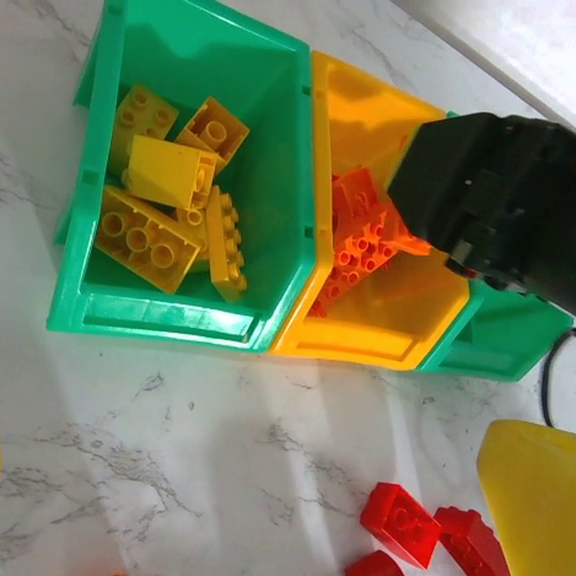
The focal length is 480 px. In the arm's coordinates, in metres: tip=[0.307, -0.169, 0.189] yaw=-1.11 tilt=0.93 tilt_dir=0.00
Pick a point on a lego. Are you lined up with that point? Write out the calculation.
Lego: at (399, 522)
Spot straight below the gripper: (60, 435)
Gap right in the image: about 0.212 m
Gap up in the image: about -0.053 m
Image right, in the arm's axes = (cos(yaw), sin(yaw)) = (cos(-1.11), sin(-1.11)) = (0.445, -0.896)
Image up, in the arm's axes = (-sin(yaw), cos(yaw)) = (0.896, 0.445)
Move = gap right * image right + gap up * image up = 0.212 * (0.445, -0.896) + (-0.053) * (0.896, 0.445) = (0.047, -0.214) m
Target = tip + move = (0.307, -0.169) + (0.047, -0.214) = (0.354, -0.383) m
Length of the move = sqrt(0.047^2 + (-0.214)^2) = 0.219 m
Lined up (within 0.02 m)? 0.219 >= 0.02, so no
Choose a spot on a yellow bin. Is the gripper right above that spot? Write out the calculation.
Yellow bin: at (399, 330)
Spot straight below the gripper: (60, 435)
Gap right in the image: about 0.214 m
Gap up in the image: about 0.072 m
Image right, in the arm's axes = (cos(yaw), sin(yaw)) = (cos(-1.11), sin(-1.11)) = (0.445, -0.896)
Image up, in the arm's axes = (-sin(yaw), cos(yaw)) = (0.896, 0.445)
Move = gap right * image right + gap up * image up = 0.214 * (0.445, -0.896) + 0.072 * (0.896, 0.445) = (0.160, -0.160) m
Target = tip + move = (0.307, -0.169) + (0.160, -0.160) = (0.467, -0.329) m
Length of the move = sqrt(0.160^2 + (-0.160)^2) = 0.226 m
Lined up (within 0.02 m)? 0.226 >= 0.02, so no
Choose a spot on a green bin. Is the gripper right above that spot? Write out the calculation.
Green bin: at (192, 49)
Spot straight below the gripper: (60, 435)
Gap right in the image: about 0.040 m
Gap up in the image: about 0.215 m
Image right, in the arm's axes = (cos(yaw), sin(yaw)) = (cos(-1.11), sin(-1.11)) = (0.445, -0.896)
Image up, in the arm's axes = (-sin(yaw), cos(yaw)) = (0.896, 0.445)
Move = gap right * image right + gap up * image up = 0.040 * (0.445, -0.896) + 0.215 * (0.896, 0.445) = (0.210, 0.060) m
Target = tip + move = (0.307, -0.169) + (0.210, 0.060) = (0.517, -0.109) m
Length of the move = sqrt(0.210^2 + 0.060^2) = 0.218 m
Lined up (within 0.02 m)? 0.218 >= 0.02, so no
